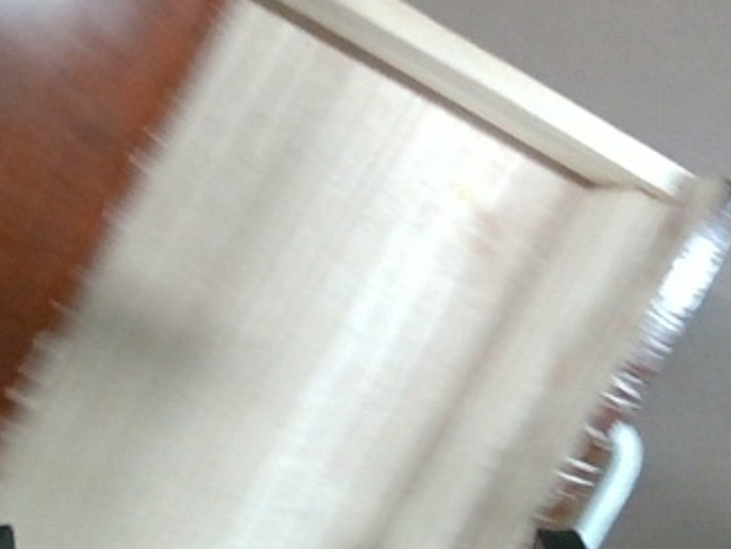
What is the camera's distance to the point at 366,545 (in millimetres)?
335

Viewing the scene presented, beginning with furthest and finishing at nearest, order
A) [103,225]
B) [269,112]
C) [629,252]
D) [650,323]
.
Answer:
1. [269,112]
2. [629,252]
3. [650,323]
4. [103,225]

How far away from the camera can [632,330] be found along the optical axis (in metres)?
0.263

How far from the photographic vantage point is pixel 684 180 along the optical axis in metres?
0.277

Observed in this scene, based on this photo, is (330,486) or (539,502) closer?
(539,502)

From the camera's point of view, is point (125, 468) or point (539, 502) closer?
point (539, 502)

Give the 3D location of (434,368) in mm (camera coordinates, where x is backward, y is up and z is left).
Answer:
(-329, -35, -25)

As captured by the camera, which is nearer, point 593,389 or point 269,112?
point 593,389

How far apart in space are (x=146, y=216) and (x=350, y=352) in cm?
8.9

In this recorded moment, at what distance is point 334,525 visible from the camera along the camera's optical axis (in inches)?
13.11

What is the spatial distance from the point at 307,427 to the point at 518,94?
143mm

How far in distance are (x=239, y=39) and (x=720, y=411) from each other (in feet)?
1.039

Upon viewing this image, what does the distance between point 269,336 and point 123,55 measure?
133 mm

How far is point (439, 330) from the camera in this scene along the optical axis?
32.8 cm

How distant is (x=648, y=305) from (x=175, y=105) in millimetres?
146

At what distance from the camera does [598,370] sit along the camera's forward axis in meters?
0.269

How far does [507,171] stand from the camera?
32.2cm

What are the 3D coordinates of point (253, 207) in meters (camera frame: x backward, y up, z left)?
(-0.317, 0.024, 0.041)

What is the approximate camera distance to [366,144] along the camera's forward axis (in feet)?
1.039

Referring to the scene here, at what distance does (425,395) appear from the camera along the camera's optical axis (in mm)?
330

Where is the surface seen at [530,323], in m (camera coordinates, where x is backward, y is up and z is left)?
(-0.313, -0.017, -0.058)

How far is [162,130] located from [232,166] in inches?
3.57

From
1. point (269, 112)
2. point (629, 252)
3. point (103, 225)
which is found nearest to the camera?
point (103, 225)
